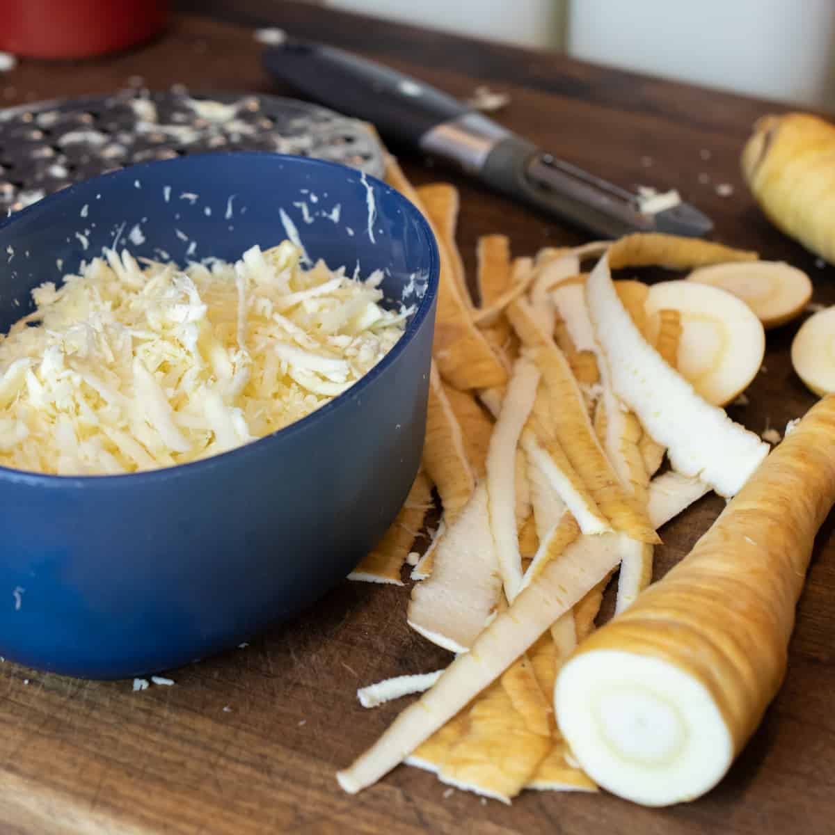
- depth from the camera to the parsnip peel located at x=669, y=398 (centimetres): 47.7
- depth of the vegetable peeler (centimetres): 62.1
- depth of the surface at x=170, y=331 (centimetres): 42.7
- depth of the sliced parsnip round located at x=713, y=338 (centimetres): 50.7
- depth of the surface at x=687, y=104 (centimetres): 68.2
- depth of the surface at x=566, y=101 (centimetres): 69.4
